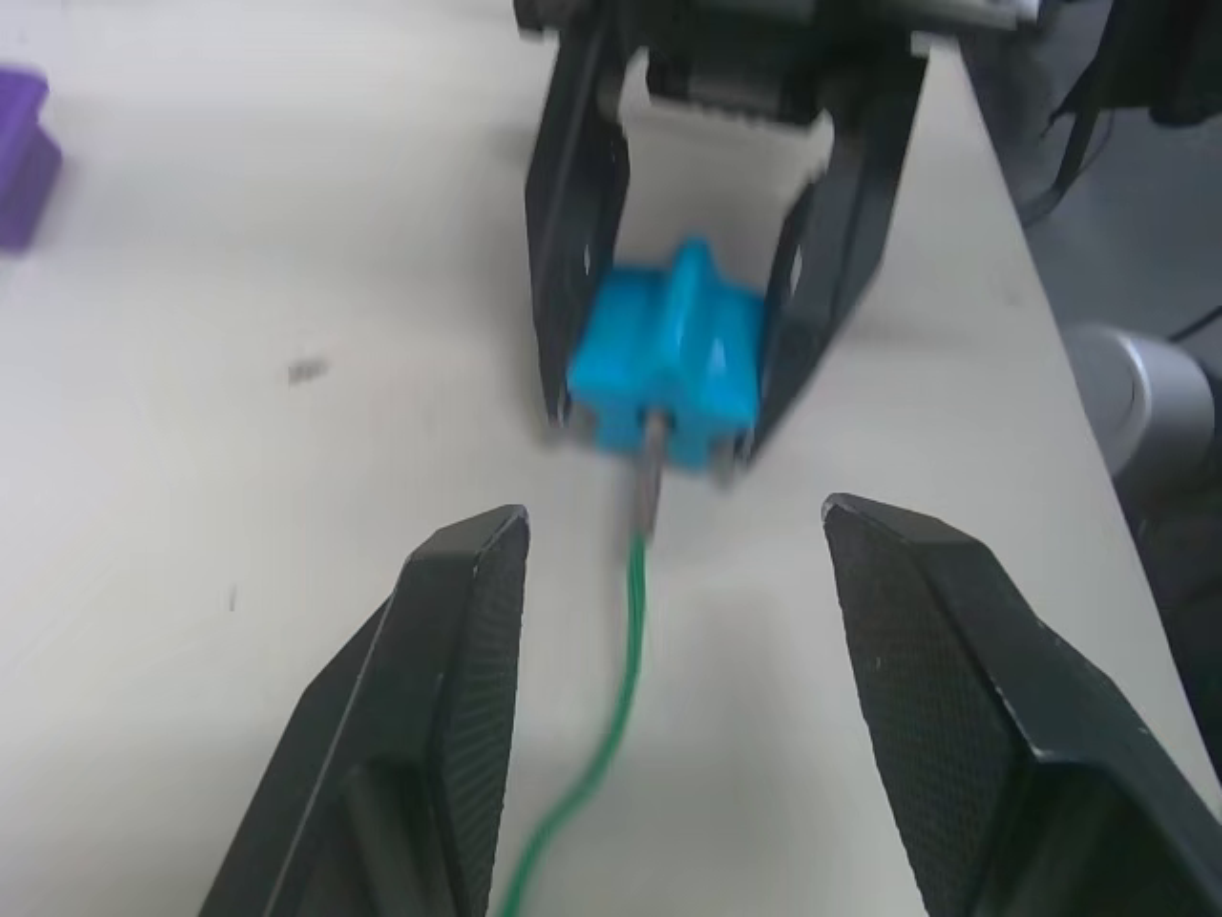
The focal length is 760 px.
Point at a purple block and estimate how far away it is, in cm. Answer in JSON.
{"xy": [31, 157], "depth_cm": 15.0}
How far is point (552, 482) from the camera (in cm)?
13.8
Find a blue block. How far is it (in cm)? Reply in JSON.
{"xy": [673, 335], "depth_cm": 12.2}
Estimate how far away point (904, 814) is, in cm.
7.4
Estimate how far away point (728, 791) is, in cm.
11.2
